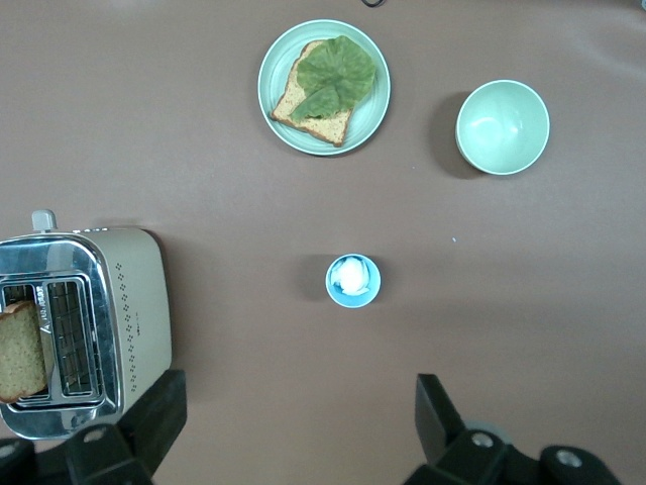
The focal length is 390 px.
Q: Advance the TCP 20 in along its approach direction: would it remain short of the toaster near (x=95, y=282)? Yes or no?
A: no
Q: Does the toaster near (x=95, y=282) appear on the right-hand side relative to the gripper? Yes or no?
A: no
